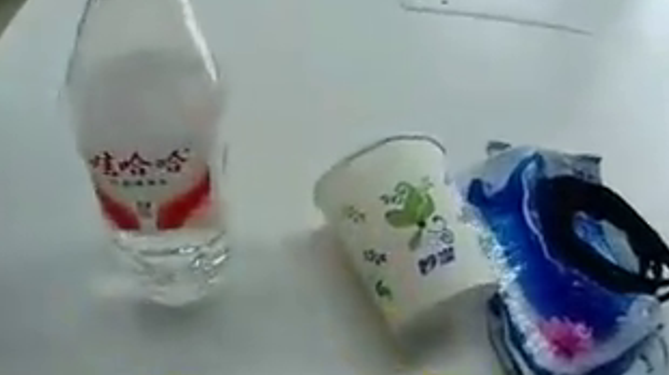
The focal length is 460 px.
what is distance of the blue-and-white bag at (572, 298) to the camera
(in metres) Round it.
0.21 m.
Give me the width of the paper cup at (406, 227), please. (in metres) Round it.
0.06 m.
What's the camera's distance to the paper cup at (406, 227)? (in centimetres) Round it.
19 cm.
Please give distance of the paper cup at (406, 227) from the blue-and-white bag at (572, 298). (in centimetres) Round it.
11 cm.
